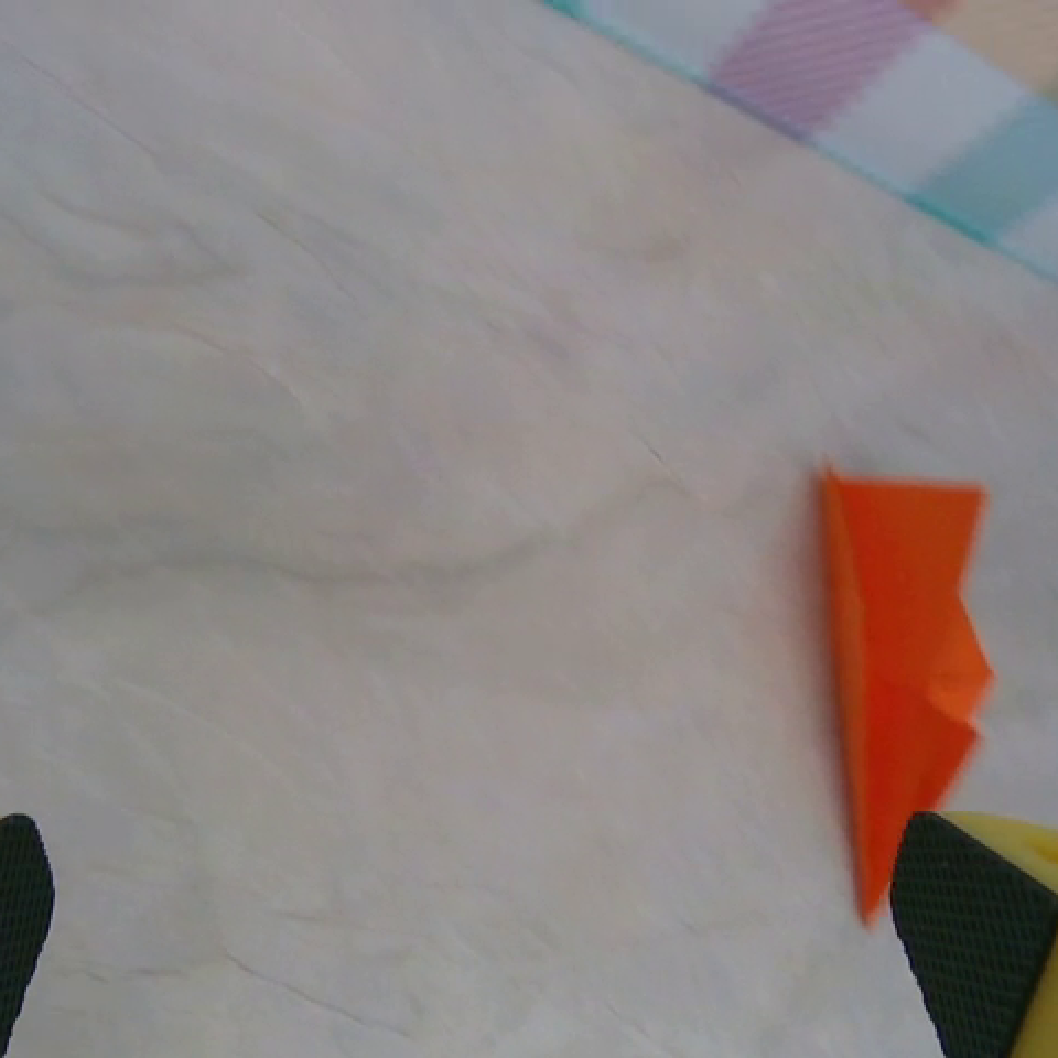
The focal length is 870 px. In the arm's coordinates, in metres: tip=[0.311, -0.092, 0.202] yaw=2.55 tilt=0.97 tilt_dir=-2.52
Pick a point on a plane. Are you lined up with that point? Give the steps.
Plane: pixel (904, 662)
Spot straight below the gripper: (168, 900)
Gap right in the image ≈ 0.291 m
Gap up in the image ≈ 0.096 m
Image right, in the arm's axes = (cos(yaw), sin(yaw)) = (cos(2.55), sin(2.55)) = (-0.830, 0.558)
Image up, in the arm's axes = (-sin(yaw), cos(yaw)) = (-0.558, -0.830)
Move = gap right × image right + gap up × image up = 0.291 × (-0.830, 0.558) + 0.096 × (-0.558, -0.830) = (-0.295, 0.083) m
Goal = tip + move = (0.311, -0.092) + (-0.295, 0.083) = (0.016, -0.009) m
Distance to move = √((-0.295)² + 0.083²) = 0.306 m
Lined up (within 0.02 m)? 0.306 ≥ 0.02, so no
